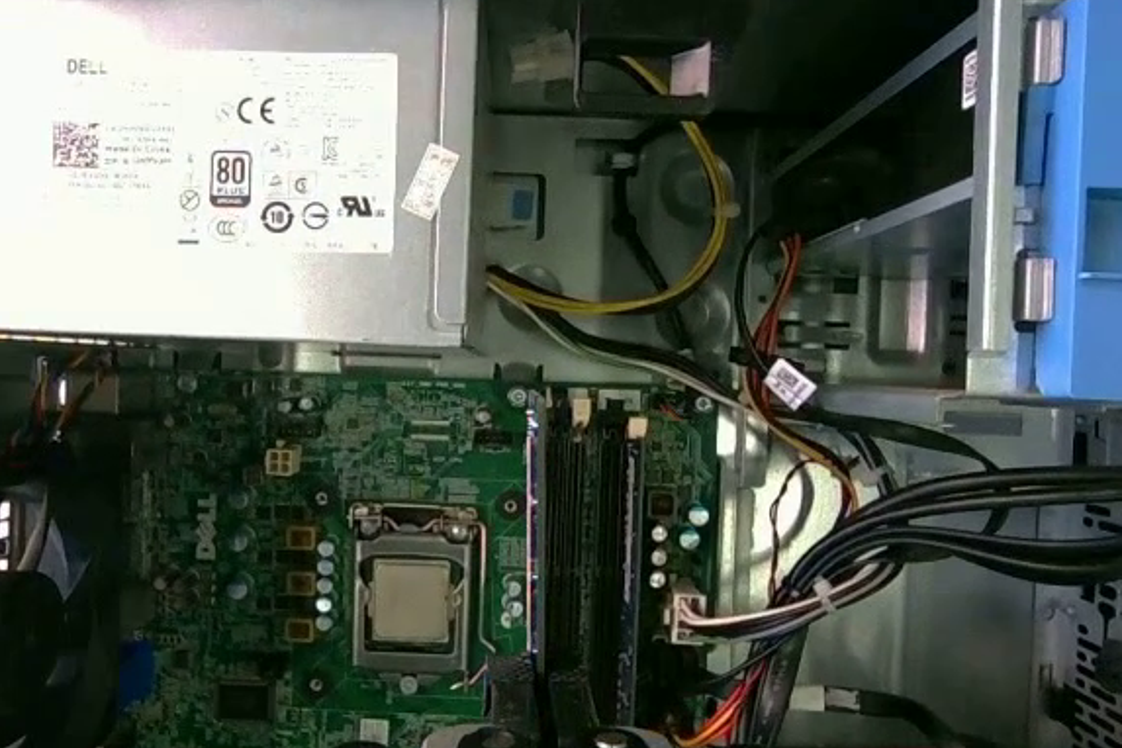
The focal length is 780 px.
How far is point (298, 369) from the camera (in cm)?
31.3
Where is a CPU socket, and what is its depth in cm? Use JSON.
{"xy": [414, 549], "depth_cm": 30.2}
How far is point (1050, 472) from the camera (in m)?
0.213
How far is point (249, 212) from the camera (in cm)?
16.5
